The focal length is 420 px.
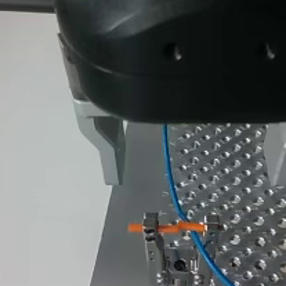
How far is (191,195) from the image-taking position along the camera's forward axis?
0.38m

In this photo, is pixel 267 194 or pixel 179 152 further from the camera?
pixel 179 152

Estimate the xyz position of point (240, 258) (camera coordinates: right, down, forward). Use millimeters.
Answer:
(79, 93, 332)

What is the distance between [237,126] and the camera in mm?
424

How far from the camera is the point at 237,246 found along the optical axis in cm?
33.9

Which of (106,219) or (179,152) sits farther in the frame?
(179,152)

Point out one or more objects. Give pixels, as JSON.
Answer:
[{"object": "cable", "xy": [169, 176]}]

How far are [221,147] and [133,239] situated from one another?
0.421 feet

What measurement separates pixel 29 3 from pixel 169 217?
0.44 metres

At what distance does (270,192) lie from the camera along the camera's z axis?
0.37 meters

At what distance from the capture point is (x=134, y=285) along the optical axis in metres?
0.33

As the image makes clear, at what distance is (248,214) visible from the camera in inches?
14.07

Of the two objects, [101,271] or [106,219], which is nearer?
[101,271]

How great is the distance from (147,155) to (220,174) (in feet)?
0.24

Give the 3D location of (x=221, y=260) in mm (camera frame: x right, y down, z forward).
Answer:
(63, 95, 333)

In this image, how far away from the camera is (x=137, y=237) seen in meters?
0.35

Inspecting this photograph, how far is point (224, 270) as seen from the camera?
1.081 feet

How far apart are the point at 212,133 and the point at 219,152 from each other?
0.084 ft
